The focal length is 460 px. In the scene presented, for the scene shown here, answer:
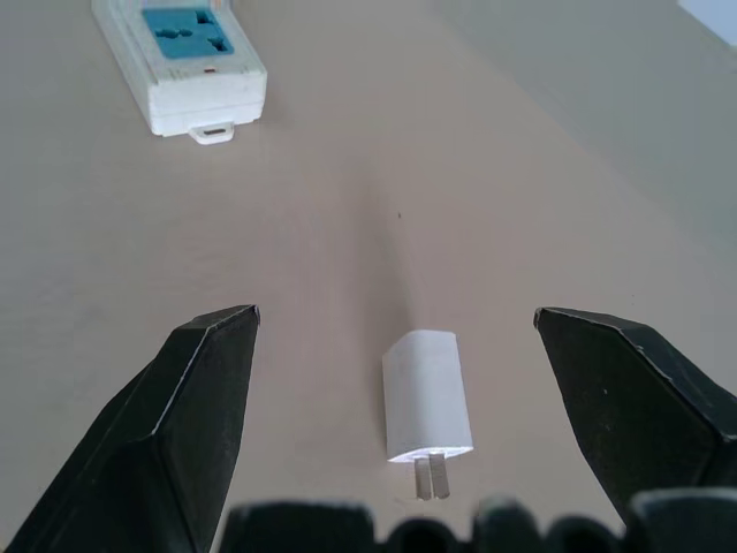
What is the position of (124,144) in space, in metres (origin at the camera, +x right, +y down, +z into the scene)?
(-0.117, -0.065, 0.222)

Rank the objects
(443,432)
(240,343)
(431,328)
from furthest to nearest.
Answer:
(431,328) > (443,432) > (240,343)

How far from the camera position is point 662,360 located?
0.068 m

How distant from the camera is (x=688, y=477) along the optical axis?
2.42 inches

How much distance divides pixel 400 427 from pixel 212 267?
110 millimetres

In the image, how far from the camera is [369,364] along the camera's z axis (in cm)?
21.5

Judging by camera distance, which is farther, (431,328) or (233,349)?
(431,328)

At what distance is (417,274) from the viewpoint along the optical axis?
0.827ft

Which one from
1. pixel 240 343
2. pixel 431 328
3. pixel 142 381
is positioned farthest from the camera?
pixel 431 328

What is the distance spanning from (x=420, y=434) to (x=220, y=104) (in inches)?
7.23

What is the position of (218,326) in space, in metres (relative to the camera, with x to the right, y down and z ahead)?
(-0.025, 0.009, 0.079)

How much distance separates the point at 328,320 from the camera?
21.8 centimetres

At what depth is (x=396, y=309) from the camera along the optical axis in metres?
0.236

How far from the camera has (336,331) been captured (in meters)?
0.217

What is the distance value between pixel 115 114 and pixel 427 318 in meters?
0.191

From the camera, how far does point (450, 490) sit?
19.7 centimetres

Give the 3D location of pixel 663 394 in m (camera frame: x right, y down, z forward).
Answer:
(0.043, 0.017, 0.064)

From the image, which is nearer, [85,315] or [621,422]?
[621,422]

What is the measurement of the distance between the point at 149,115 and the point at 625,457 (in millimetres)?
235

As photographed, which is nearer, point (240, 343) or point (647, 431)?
point (647, 431)

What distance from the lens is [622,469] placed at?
7.4 centimetres

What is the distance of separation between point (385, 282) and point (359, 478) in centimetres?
9.8
